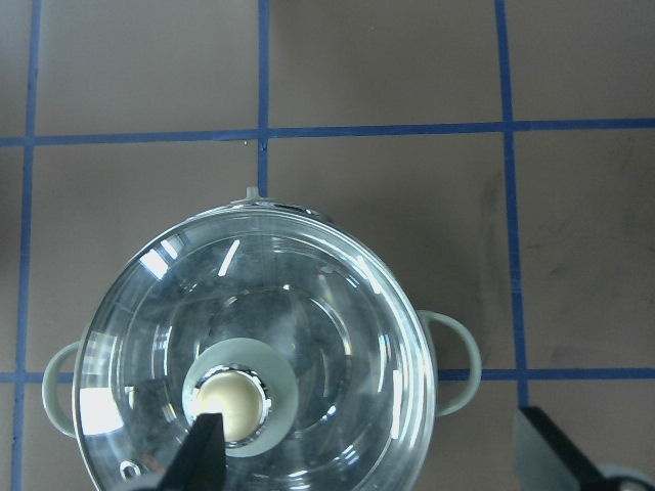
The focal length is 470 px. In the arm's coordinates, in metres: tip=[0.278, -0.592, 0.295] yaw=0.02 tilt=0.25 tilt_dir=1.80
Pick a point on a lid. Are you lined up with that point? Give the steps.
Lid: pixel (253, 314)
Going straight down, the gripper lands at: (361, 360)
Offset right in the image ≈ -0.090 m
Offset up in the image ≈ 0.037 m
Image right, in the arm's axes = (cos(yaw), sin(yaw)) = (cos(0.02), sin(0.02)) = (1.000, 0.020)
Image up, in the arm's axes = (-sin(yaw), cos(yaw)) = (-0.020, 1.000)
Move = offset right × image right + offset up × image up = -0.090 × (1.000, 0.020) + 0.037 × (-0.020, 1.000) = (-0.091, 0.035) m
Goal = tip + move = (0.278, -0.592) + (-0.091, 0.035) = (0.187, -0.557) m
Length of the move = √((-0.091)² + 0.035²) = 0.097 m
Lined up (within 0.02 m)? 0.097 ≥ 0.02, so no
